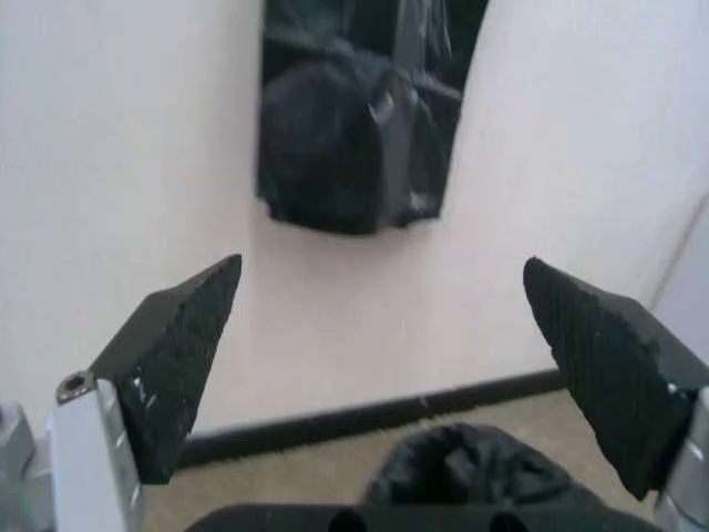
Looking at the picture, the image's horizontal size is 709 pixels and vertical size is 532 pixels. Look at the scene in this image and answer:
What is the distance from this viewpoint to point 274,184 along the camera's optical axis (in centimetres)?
38.9

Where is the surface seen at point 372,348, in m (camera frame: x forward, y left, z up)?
(0.651, -0.038, -0.107)

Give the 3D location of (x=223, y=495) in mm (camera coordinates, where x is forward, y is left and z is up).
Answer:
(520, 188, -247)

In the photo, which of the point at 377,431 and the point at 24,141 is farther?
the point at 377,431

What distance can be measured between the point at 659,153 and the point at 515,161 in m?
0.361

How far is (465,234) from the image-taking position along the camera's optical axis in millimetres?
613

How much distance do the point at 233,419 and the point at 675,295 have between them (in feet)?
3.342

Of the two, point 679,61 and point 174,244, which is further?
point 679,61

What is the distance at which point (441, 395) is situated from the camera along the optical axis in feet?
2.514

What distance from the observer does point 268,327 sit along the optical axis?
1.819ft

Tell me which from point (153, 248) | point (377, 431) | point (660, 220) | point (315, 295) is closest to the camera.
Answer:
point (153, 248)

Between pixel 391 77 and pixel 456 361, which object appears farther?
pixel 456 361

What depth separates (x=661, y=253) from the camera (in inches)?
33.93

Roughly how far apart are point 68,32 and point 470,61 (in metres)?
0.441

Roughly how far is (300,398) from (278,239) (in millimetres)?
245

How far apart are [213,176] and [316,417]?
374 mm

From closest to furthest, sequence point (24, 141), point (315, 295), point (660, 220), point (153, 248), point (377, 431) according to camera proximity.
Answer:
point (24, 141), point (153, 248), point (315, 295), point (377, 431), point (660, 220)

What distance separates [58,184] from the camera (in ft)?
1.248

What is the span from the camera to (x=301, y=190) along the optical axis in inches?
15.40

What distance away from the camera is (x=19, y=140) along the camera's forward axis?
353 mm

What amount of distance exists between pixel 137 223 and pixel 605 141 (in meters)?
0.751

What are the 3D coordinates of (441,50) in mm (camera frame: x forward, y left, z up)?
(422, -106, 195)

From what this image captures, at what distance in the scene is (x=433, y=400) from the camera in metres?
0.755
